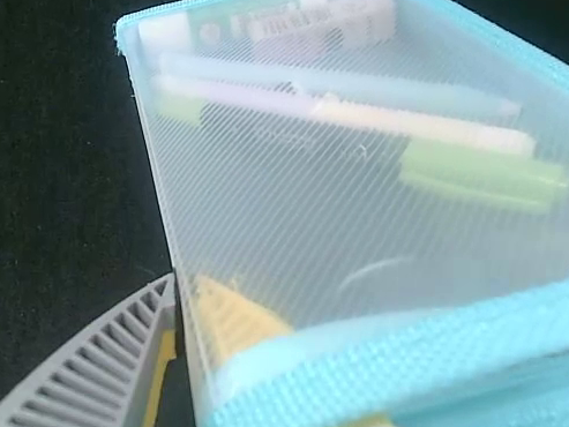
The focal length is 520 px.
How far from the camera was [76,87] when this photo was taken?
250 mm

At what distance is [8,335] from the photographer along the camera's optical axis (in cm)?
24.2

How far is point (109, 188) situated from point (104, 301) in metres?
0.054

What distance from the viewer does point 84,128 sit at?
0.810ft

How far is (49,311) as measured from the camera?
0.244 meters

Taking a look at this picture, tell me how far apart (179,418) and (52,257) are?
0.314 ft

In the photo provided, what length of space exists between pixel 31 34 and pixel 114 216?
0.334ft

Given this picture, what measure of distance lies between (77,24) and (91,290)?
0.134 meters

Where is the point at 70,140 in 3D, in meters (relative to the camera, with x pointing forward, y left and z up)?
(0.245, 0.103, 0.035)

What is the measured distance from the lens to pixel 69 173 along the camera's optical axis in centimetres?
24.3

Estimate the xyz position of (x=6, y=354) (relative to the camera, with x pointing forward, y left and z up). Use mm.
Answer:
(241, 132, -67)

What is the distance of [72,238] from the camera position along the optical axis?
0.244 m

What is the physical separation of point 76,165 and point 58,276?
54mm

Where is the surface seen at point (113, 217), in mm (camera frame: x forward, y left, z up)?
(246, 82, -2)

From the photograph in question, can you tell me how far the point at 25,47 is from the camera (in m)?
0.252

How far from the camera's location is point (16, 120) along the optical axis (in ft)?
0.798

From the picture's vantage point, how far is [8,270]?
0.241 metres

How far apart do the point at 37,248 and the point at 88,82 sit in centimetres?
8.4
